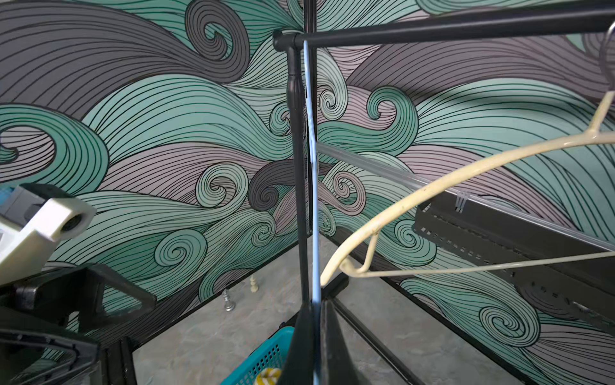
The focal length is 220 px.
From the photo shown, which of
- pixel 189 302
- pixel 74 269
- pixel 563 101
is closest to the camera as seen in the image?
pixel 74 269

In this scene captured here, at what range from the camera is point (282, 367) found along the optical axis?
62 mm

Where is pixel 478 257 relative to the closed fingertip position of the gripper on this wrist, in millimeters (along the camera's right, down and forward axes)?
(317, 70, 321)

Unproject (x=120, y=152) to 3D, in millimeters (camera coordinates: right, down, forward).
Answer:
(-427, -77, 478)

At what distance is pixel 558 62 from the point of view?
14.60 inches

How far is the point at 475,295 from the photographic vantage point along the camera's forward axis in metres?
0.598

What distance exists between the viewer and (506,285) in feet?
1.765

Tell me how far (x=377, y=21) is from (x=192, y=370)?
954 mm

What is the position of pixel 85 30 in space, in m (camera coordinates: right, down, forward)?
(-0.407, -0.264, 0.384)

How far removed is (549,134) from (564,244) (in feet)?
0.649

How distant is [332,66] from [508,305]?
2.579 ft

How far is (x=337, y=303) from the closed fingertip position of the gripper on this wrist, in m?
0.695

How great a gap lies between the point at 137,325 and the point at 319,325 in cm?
82.7

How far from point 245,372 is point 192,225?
39.4cm

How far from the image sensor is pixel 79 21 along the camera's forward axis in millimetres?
376

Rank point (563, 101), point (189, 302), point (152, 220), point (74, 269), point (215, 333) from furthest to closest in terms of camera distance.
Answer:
point (189, 302), point (215, 333), point (152, 220), point (563, 101), point (74, 269)

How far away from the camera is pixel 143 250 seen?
58.4 centimetres

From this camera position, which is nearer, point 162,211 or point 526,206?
point 526,206

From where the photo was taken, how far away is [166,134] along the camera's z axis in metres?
0.525

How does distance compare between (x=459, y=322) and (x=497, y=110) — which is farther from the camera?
(x=459, y=322)

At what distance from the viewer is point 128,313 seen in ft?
0.794

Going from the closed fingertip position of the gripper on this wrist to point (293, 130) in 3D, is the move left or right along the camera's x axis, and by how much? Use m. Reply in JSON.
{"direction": "left", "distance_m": 0.037}

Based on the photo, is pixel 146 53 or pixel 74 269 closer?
pixel 74 269

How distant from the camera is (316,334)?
0.279 ft

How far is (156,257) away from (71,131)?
34.8 centimetres

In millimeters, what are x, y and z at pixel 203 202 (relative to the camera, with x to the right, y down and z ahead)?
(-333, 35, 656)

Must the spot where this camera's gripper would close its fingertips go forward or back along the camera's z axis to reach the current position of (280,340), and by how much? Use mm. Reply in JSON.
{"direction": "back", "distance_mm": 24}
